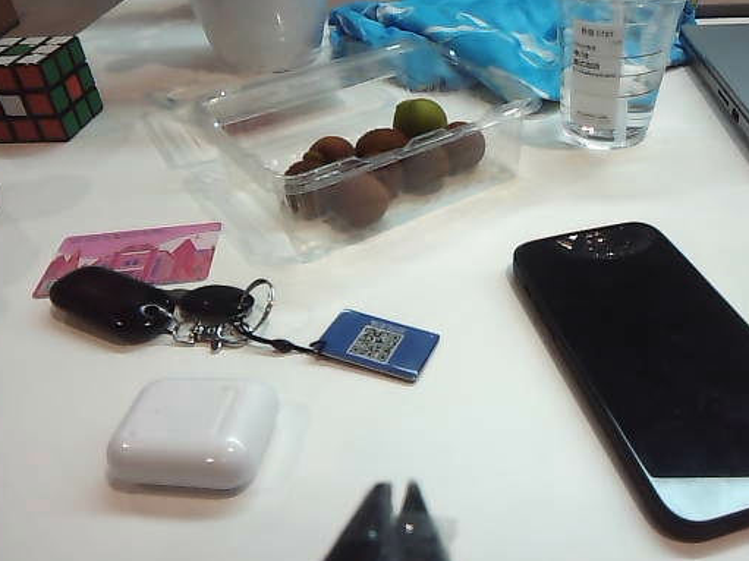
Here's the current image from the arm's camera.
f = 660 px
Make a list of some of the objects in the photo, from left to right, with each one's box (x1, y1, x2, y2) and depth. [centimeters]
1. pink card: [32, 223, 221, 297]; 36.2 cm
2. black key fob: [50, 267, 176, 344]; 30.5 cm
3. white earbud case: [107, 378, 278, 489]; 23.7 cm
4. clear plastic container: [188, 44, 539, 261]; 47.7 cm
5. brown round fruit: [284, 160, 324, 218]; 33.3 cm
6. brown round fruit: [309, 136, 355, 163]; 40.3 cm
7. blue key tag: [311, 309, 440, 382]; 29.1 cm
8. brown round fruit: [330, 174, 390, 229]; 34.9 cm
9. brown round fruit: [355, 127, 409, 198]; 40.4 cm
10. green fruit: [393, 98, 447, 138]; 42.3 cm
11. brown round fruit: [403, 148, 451, 193]; 36.6 cm
12. brown round fruit: [443, 122, 485, 173]; 37.7 cm

